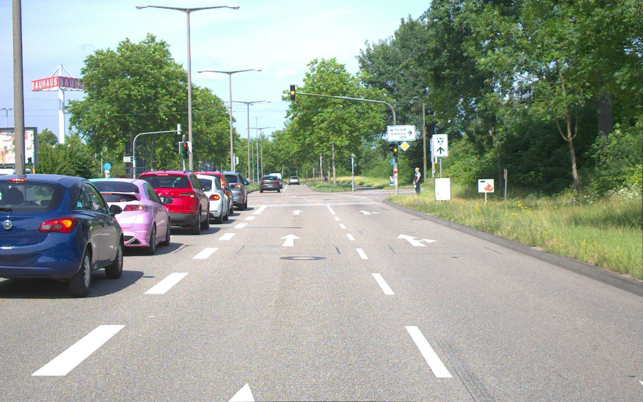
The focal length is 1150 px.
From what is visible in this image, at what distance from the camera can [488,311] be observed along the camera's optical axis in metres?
12.8

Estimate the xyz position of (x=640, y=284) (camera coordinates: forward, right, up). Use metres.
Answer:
(14.59, 4.08, -1.10)

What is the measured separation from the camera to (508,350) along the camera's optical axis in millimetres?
9962

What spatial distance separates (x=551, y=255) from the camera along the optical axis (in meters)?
20.2

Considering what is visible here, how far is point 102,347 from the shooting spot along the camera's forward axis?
393 inches

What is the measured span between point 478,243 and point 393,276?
8.41m

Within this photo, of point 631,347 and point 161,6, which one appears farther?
point 161,6

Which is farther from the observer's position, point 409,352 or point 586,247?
point 586,247

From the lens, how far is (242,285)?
1549cm

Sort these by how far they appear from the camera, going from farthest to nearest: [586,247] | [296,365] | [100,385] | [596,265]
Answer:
[586,247], [596,265], [296,365], [100,385]

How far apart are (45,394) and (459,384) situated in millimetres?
2941

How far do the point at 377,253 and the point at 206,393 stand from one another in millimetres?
14137

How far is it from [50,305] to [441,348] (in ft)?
16.8

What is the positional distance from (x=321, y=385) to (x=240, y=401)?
32.7 inches

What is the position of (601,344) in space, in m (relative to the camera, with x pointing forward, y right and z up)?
(10.33, 2.54, -1.32)

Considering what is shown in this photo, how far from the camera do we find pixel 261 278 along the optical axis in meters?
16.6

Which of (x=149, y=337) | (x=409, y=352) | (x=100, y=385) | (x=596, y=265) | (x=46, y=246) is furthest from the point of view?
(x=596, y=265)

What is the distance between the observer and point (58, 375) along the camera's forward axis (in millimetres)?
8598

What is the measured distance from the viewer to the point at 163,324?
37.8ft

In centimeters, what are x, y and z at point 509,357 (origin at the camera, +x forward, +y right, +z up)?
(959, 159, -133)

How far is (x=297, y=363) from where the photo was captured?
9285 mm

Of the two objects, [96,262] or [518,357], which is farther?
[96,262]

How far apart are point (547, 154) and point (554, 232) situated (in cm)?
3459
